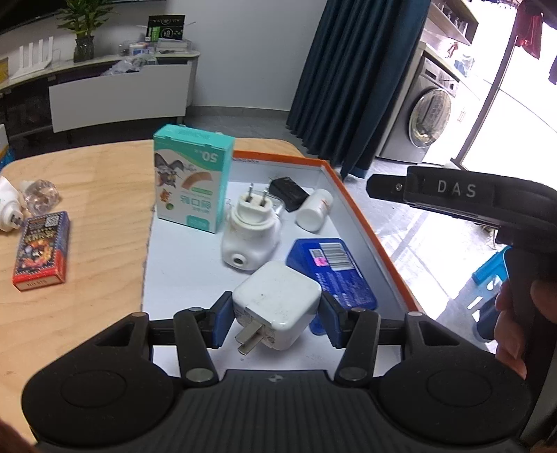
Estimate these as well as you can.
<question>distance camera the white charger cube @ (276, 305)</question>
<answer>about 13.0 cm</answer>
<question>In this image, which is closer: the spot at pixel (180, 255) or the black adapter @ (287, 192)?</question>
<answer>the spot at pixel (180, 255)</answer>
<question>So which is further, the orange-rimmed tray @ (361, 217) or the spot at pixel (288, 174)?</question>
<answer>the spot at pixel (288, 174)</answer>
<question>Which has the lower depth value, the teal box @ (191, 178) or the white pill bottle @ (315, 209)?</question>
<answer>the teal box</answer>
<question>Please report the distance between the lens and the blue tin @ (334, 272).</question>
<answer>about 22.9 cm</answer>
